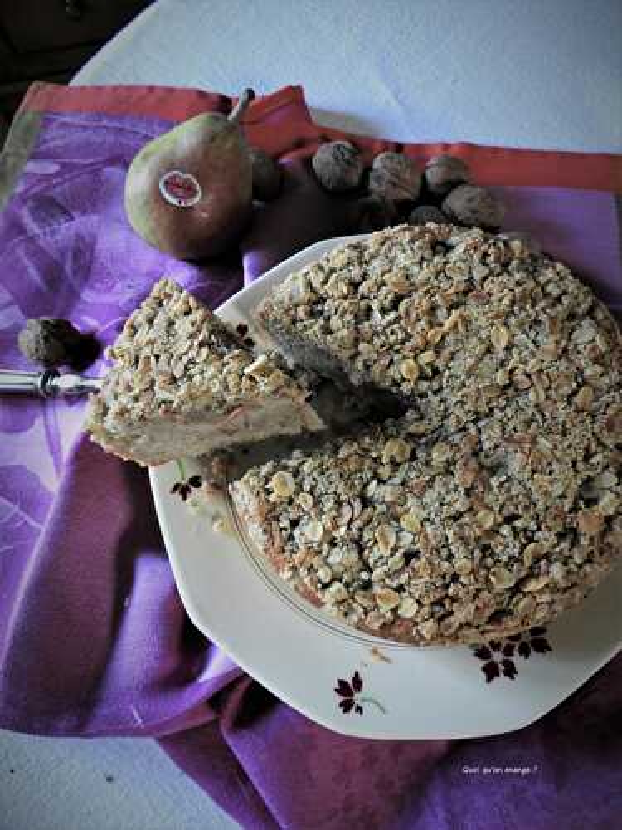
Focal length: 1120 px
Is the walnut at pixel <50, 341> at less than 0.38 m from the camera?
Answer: No
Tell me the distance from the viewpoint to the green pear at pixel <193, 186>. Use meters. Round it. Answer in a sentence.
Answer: Relative to the camera, the green pear at pixel <193, 186> sits at a depth of 0.61 m.
